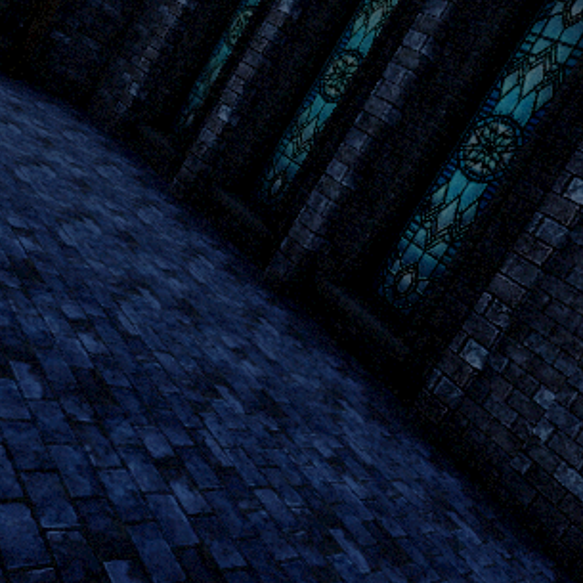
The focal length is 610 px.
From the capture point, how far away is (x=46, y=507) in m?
2.96

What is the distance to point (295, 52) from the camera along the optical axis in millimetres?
9566

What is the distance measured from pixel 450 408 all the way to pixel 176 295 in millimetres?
2960

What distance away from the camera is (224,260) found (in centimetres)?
839

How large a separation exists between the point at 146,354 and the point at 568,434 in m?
3.72

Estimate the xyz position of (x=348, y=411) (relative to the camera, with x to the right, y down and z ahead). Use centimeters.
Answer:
(58, 112, 580)

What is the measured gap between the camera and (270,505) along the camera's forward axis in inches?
150

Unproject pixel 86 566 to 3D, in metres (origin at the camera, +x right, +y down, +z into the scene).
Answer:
(-0.81, 1.13, 2.77)

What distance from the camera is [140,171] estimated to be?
10.8 metres

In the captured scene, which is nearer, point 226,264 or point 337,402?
point 337,402

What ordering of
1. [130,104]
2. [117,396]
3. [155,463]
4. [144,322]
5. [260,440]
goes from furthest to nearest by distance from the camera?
1. [130,104]
2. [144,322]
3. [260,440]
4. [117,396]
5. [155,463]

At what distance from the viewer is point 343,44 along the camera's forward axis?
921cm

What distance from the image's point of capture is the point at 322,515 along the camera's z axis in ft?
13.1

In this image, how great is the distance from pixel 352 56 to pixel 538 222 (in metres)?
4.51

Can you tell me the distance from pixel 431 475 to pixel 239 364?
197 cm

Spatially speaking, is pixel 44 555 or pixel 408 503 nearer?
pixel 44 555

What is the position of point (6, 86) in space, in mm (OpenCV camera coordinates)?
(-4716, -3510, 11183)

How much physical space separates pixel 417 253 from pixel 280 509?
14.3ft

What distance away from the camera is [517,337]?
5861 millimetres

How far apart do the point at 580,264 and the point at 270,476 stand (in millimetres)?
3569

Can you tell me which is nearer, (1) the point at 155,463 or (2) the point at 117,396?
(1) the point at 155,463

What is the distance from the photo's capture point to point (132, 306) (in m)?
5.45

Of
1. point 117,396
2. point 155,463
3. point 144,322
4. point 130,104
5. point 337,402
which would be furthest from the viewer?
point 130,104
